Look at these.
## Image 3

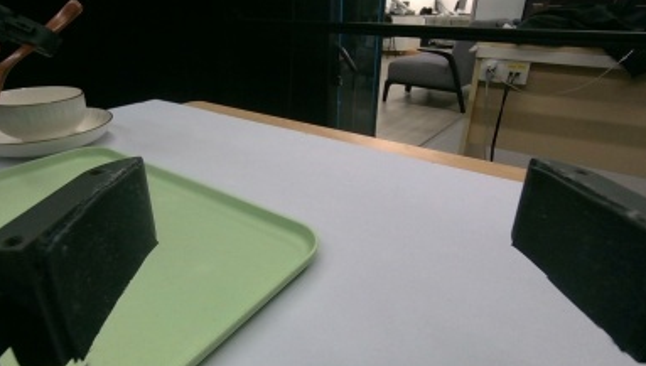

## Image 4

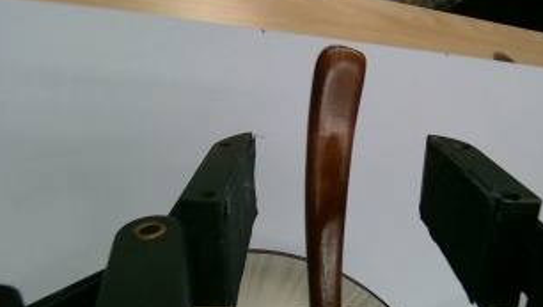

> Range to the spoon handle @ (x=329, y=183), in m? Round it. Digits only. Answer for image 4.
0.11
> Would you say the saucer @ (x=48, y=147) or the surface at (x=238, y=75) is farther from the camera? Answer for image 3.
surface at (x=238, y=75)
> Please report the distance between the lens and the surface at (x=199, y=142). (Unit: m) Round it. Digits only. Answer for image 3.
0.54
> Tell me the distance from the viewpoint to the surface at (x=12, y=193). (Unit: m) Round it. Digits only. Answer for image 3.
0.38
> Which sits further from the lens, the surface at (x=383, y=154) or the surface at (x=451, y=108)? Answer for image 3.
surface at (x=451, y=108)
